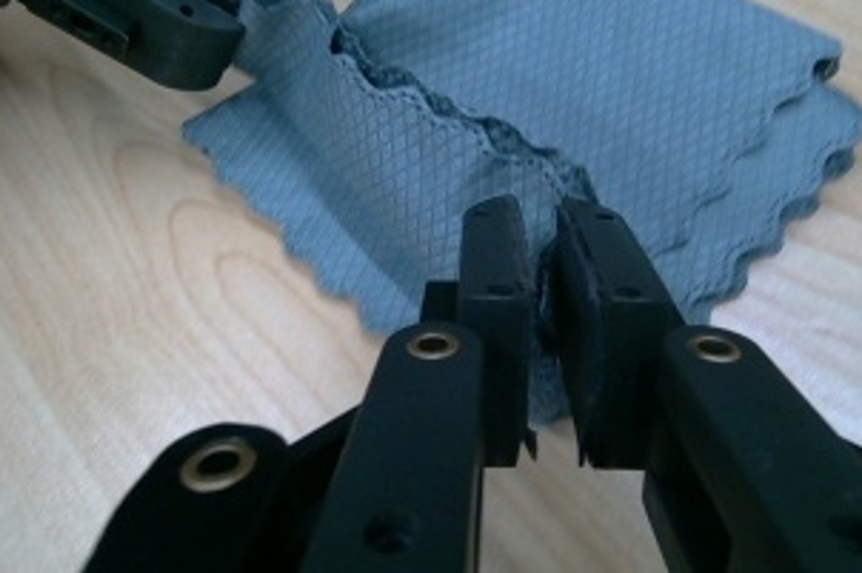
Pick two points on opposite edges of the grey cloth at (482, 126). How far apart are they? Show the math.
Real size ≈ 12.5 cm
Edges: (244, 13), (754, 256)
Size in pixels = sqrt((754 - 244)^2 + (256 - 13)^2) = 565 px
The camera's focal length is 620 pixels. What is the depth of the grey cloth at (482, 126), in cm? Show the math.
Depth = focal length * real size / size in pixels = 620 * 12.5 / 565 = 13.7 cm
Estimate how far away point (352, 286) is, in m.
0.13
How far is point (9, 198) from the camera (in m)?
0.16
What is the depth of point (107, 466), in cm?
12.5
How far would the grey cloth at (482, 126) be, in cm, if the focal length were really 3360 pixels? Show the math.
Depth = focal length * real size / size in pixels = 3360 * 12.5 / 565 = 74.3 cm
